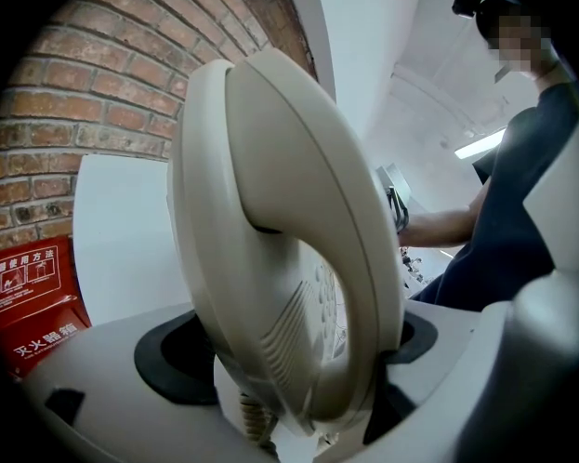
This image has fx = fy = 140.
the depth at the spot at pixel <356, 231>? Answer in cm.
4.6 cm

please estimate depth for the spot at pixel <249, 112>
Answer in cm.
4.9 cm

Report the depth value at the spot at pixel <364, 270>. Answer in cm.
4.7 cm

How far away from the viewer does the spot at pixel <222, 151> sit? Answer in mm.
49 mm

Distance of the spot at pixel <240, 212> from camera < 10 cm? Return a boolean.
true

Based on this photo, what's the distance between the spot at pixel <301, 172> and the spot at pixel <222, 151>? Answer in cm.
3.4 cm

